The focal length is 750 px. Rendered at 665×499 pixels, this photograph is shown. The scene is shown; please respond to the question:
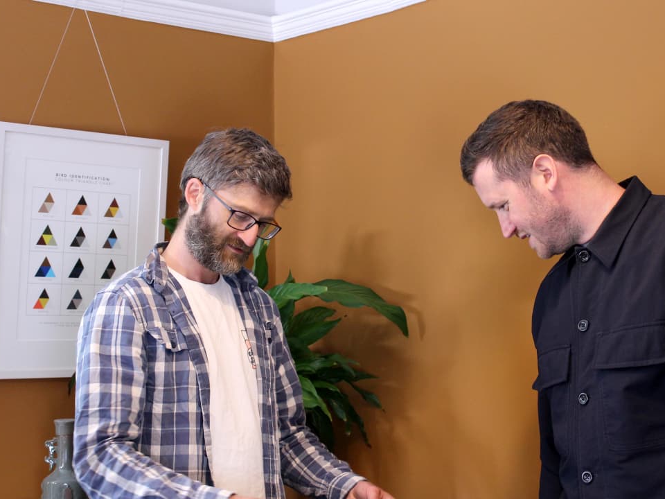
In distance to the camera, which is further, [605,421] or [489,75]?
[489,75]

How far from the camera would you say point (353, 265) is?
3.01 m

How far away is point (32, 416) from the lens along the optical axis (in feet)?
8.72

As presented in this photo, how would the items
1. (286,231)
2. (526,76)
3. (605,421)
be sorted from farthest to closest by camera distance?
1. (286,231)
2. (526,76)
3. (605,421)

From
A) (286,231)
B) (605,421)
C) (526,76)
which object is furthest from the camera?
(286,231)

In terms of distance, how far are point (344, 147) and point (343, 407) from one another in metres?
1.04

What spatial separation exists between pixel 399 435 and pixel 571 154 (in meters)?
1.40

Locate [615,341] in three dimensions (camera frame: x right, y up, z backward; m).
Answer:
(0.64, -0.21, -1.70)

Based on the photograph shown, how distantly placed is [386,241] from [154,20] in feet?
4.22

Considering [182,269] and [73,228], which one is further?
[73,228]

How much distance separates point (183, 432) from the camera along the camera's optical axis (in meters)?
1.76

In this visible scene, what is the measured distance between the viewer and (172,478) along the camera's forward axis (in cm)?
162

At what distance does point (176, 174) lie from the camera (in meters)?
3.03

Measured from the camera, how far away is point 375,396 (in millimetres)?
2763

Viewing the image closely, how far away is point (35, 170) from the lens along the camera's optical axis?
8.75 ft

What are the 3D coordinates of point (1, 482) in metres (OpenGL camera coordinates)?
(-1.15, -0.80, -2.60)

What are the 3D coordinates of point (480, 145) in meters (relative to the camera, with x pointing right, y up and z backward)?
(0.38, 0.26, -1.91)

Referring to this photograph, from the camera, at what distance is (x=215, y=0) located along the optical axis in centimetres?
320

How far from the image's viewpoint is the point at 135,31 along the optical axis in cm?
298

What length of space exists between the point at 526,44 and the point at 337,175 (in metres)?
0.92

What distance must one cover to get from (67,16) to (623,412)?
93.6 inches

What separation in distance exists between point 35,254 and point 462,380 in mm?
1572
